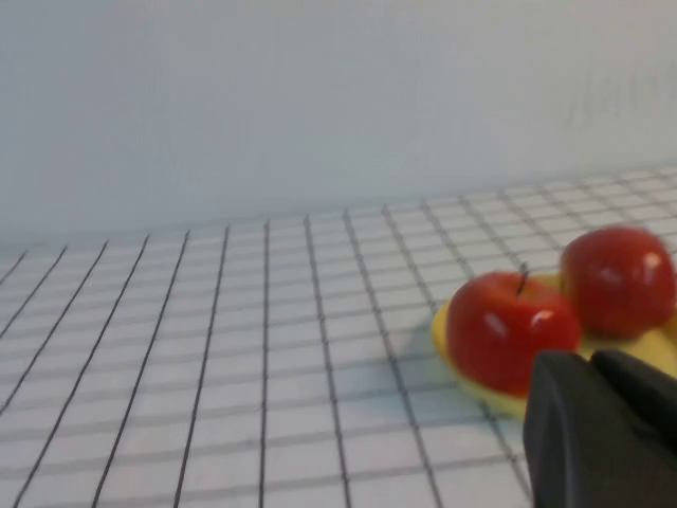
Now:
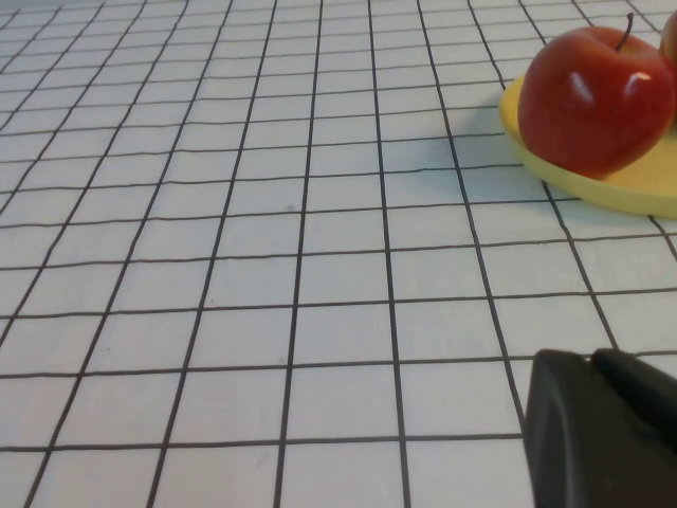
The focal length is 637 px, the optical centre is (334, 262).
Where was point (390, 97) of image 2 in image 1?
[335, 325]
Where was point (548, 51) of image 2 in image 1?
[462, 294]
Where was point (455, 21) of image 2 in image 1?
[385, 251]
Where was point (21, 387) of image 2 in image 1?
out of view
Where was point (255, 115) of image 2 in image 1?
[212, 351]
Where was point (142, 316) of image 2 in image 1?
out of view
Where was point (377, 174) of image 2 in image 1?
[329, 402]
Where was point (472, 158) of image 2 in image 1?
[414, 380]
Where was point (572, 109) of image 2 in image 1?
[491, 341]
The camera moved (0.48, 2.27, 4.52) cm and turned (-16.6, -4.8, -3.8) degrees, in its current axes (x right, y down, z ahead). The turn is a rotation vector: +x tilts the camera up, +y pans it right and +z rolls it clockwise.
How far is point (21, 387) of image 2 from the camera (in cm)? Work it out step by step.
Match in image 1: out of view, so can't triangulate
Depth by eye ≈ 29.0 cm
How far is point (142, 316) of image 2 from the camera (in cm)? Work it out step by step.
Match in image 1: out of view, so can't triangulate
Depth by eye ≈ 32.0 cm
